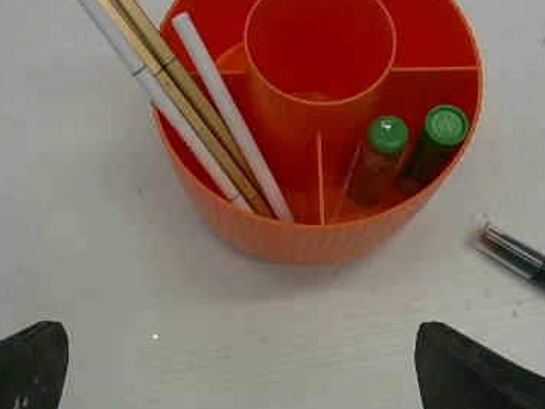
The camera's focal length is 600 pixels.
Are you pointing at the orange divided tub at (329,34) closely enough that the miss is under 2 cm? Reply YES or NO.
NO
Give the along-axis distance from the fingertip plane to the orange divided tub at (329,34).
about 17.2 cm
